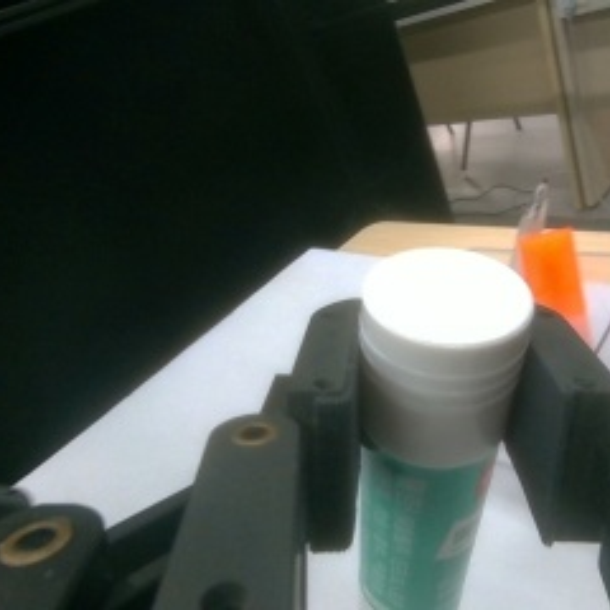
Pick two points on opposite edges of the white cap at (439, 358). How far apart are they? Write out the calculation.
True span ≈ 2.3 cm
Edges: (364, 358), (522, 358)
Span in pixels = 522 − 364 = 158 px
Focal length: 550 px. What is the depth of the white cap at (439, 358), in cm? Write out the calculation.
Distance from the camera = focal length × true span / span in pixels = 550 × 2.3 / 158 = 8.0 cm
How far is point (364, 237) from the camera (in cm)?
65.6
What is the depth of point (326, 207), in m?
1.47
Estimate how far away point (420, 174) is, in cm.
153.2
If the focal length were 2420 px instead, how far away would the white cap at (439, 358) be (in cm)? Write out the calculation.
Distance from the camera = focal length × true span / span in pixels = 2420 × 2.3 / 158 = 35.2 cm
